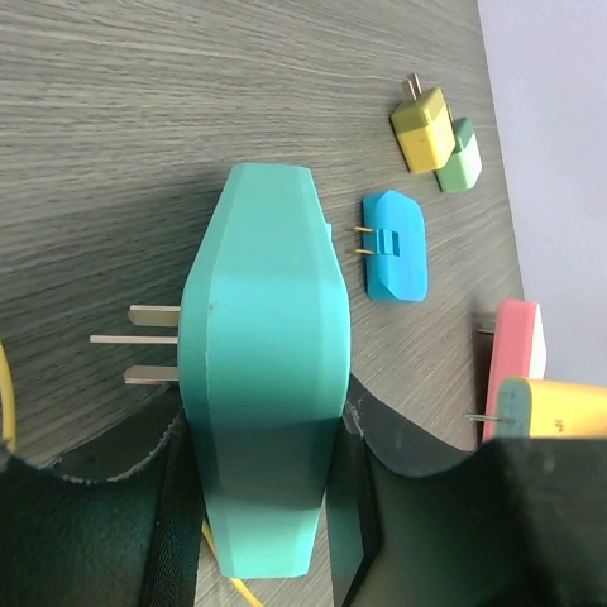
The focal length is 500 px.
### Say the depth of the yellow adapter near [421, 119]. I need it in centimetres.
31.7

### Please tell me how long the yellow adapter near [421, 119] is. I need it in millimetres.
62

